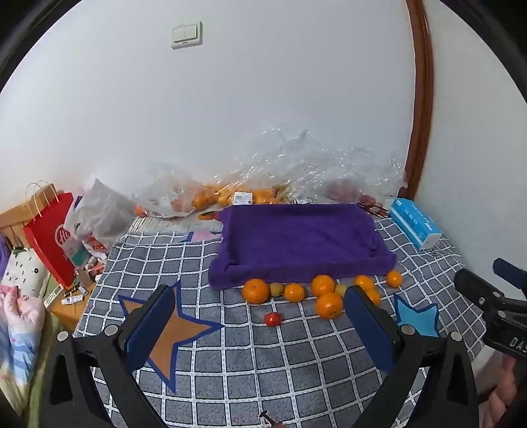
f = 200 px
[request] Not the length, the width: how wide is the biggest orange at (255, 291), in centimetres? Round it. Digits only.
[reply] 4
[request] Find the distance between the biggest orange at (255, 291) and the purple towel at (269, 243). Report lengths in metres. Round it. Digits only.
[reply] 0.15
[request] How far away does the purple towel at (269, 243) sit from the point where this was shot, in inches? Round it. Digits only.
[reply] 17
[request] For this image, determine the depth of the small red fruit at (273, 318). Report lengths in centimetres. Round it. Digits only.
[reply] 27
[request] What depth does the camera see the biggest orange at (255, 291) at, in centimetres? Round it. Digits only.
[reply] 30
